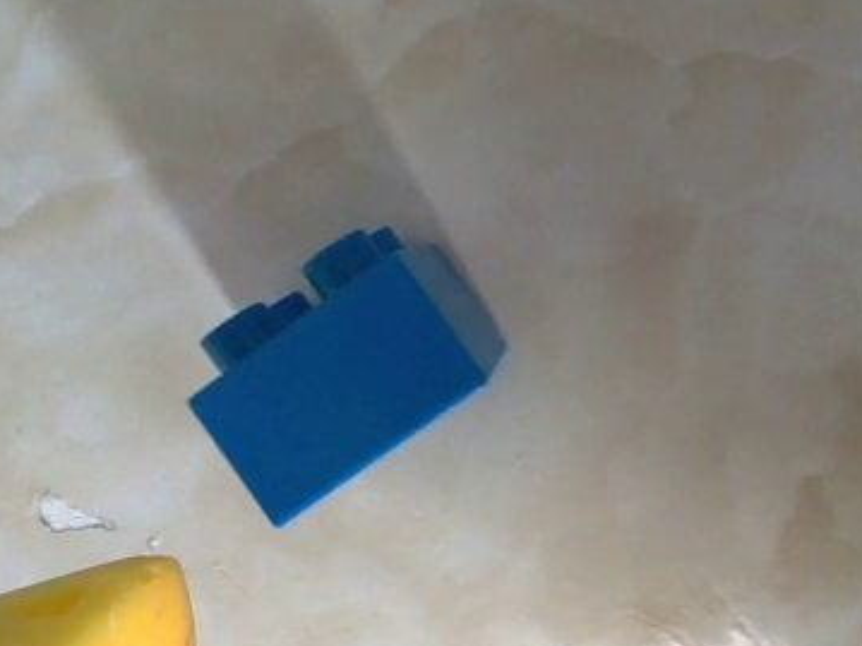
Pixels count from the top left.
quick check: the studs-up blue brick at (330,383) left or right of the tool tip Left, I think.
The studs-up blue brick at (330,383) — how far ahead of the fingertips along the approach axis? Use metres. 0.024 m in the pointing direction.
